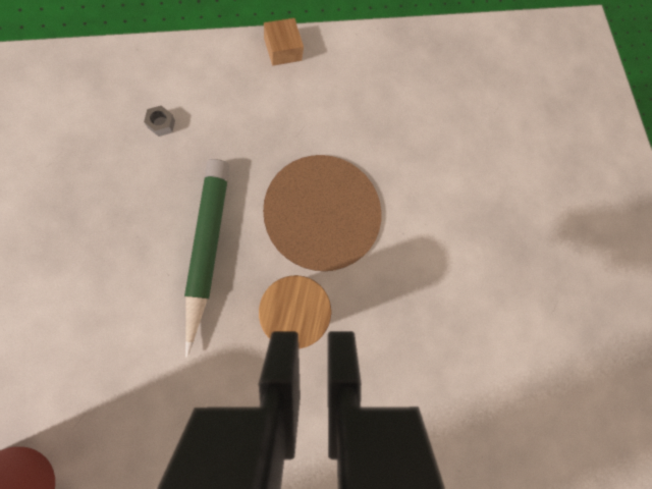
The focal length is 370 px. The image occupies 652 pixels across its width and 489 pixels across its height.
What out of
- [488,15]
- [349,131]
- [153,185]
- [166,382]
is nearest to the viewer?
[166,382]

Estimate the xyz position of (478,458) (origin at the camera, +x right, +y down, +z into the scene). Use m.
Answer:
(0.120, 0.169, 0.294)

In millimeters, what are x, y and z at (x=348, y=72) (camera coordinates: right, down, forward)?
(21, -155, 336)

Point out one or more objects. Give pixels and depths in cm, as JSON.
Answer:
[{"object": "marker", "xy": [205, 246], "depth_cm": 27.3}, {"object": "nut", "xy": [156, 114], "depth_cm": 29.7}, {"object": "block", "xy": [283, 42], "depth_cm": 31.1}, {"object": "cylinder", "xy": [295, 309], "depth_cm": 20.6}, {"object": "coaster", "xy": [322, 213], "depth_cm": 30.5}]

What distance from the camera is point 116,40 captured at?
30.8 cm

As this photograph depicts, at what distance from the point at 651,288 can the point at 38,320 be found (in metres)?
0.512

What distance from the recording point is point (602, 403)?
0.318 meters

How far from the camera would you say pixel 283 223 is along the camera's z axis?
29.9cm

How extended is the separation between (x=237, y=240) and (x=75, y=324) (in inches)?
5.03

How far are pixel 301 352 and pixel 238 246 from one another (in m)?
0.096

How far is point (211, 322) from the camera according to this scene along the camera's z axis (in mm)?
281

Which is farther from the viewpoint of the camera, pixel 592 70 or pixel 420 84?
pixel 592 70

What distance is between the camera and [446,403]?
298 mm

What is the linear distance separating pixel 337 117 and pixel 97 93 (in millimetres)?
195

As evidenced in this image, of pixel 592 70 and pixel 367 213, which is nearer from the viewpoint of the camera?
pixel 367 213

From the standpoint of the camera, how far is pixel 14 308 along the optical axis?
0.860 feet

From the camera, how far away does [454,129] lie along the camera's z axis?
0.343 meters

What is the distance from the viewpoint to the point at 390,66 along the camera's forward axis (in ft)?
1.129
